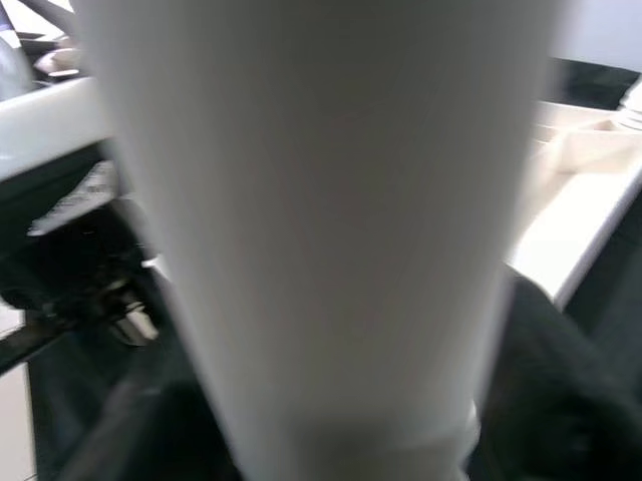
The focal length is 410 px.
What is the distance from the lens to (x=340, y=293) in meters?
0.06

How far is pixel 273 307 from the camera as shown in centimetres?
6.2

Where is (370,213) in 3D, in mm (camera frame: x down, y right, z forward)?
(-3, 7, 55)

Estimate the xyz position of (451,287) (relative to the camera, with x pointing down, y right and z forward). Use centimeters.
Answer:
(0.8, 2.0, 6.1)

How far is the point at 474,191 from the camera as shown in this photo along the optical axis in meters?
0.06

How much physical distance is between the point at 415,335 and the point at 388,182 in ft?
0.08

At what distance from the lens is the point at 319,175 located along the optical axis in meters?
0.05

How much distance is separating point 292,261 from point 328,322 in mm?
12

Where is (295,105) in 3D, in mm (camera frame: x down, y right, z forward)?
(-16, -3, 50)

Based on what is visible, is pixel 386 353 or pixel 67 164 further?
pixel 67 164

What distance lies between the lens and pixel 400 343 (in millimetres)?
64

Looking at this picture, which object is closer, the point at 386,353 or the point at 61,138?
the point at 386,353

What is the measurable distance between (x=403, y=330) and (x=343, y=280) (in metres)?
0.01

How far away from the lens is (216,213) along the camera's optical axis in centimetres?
5.7

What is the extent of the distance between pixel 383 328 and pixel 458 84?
3.6cm

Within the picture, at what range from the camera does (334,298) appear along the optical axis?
0.202ft

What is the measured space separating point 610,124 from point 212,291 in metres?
0.35

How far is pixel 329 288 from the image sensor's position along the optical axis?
6.1cm

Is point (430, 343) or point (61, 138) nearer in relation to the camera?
point (430, 343)

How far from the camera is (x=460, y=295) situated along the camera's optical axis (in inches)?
2.43

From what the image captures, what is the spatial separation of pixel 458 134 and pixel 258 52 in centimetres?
2.6
